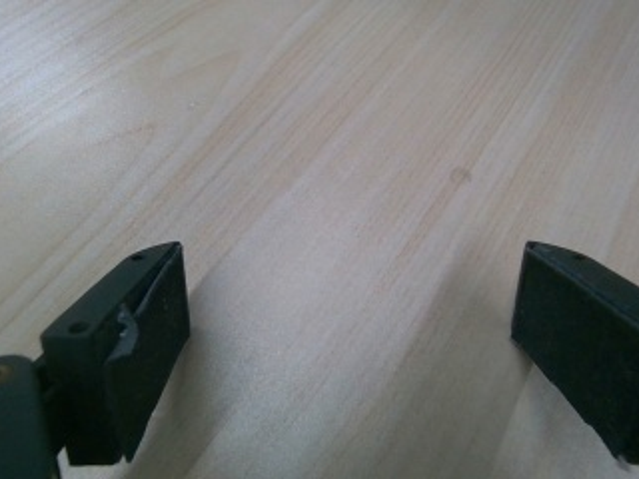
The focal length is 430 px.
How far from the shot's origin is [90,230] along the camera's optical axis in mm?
115

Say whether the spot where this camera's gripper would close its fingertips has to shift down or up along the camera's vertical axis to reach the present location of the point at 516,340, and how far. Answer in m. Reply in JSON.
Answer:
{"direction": "down", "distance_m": 0.017}

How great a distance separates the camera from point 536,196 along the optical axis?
12.3 centimetres

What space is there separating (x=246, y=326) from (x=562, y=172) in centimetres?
10.0

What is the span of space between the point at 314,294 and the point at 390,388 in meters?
0.028

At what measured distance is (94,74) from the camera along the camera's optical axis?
14.4 cm

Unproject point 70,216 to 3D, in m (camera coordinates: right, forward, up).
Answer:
(-0.069, 0.117, 0.006)

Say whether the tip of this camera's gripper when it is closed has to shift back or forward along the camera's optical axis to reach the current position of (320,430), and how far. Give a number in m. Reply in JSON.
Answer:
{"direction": "back", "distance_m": 0.020}

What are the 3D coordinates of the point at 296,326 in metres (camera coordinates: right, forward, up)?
(-0.006, 0.104, -0.021)

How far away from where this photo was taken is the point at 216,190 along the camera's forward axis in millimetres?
122

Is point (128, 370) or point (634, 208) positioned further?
point (634, 208)

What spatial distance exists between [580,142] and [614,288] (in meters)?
0.083

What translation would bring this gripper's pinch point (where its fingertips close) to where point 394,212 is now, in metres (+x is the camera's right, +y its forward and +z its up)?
(0.013, 0.007, 0.014)

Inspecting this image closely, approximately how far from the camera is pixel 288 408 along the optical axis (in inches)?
3.72

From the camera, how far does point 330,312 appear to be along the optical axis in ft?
0.346

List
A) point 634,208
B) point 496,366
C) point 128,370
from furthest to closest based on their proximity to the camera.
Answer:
point 634,208, point 496,366, point 128,370

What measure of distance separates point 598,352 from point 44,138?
15.0cm

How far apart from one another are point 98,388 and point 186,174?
7.6cm

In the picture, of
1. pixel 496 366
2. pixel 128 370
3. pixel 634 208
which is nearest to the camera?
pixel 128 370

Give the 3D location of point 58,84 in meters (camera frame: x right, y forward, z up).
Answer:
(-0.087, 0.141, 0.052)

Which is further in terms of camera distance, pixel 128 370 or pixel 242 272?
pixel 242 272

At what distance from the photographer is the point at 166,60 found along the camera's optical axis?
0.485ft

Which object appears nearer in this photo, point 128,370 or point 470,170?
point 128,370

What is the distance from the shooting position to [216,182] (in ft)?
0.405

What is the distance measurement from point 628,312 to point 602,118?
103mm

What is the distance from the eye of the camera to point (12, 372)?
5.9 centimetres

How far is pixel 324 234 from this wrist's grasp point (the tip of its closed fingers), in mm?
10
